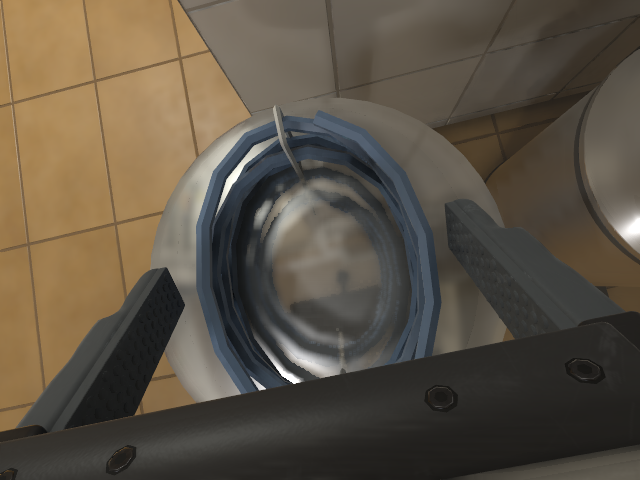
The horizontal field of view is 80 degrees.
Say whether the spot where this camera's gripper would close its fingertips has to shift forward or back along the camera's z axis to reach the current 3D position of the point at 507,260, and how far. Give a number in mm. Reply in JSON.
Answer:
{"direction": "back", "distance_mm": 49}

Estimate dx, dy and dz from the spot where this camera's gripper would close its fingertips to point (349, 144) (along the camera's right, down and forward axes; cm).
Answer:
(1.6, -4.4, -0.6)

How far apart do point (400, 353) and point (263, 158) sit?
0.317 ft

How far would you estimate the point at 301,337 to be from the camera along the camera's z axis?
0.17 meters

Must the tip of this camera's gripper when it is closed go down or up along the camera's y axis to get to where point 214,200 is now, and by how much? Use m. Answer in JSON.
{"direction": "up", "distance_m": 0.022}

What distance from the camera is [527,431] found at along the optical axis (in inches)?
1.93

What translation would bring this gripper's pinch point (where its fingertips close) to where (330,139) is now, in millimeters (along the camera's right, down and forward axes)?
(10, -51, 16)

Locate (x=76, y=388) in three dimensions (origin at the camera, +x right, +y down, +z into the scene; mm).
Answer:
(-62, 38, 97)

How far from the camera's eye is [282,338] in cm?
17.6

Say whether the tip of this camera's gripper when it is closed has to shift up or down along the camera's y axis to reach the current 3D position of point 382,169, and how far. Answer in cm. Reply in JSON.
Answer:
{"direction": "up", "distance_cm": 3.2}

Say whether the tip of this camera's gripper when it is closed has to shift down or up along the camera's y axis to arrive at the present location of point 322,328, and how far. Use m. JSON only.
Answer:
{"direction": "down", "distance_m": 0.034}

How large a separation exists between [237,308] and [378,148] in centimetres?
9.3

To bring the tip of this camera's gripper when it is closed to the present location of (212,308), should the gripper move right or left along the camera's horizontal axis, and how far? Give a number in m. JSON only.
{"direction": "left", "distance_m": 0.035}

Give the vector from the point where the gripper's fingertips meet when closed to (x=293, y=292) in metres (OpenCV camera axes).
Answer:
(-0.008, 0.018, 0.025)

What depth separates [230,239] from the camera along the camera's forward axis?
0.552 ft

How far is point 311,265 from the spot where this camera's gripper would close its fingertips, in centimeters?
2.6

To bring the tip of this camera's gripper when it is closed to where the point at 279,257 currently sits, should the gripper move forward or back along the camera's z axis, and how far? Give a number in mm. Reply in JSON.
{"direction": "forward", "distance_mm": 28}

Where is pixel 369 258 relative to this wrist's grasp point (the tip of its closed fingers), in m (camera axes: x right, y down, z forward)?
(0.028, 0.002, 0.024)

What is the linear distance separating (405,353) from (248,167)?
0.332 ft

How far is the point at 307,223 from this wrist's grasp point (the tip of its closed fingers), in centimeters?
3.2
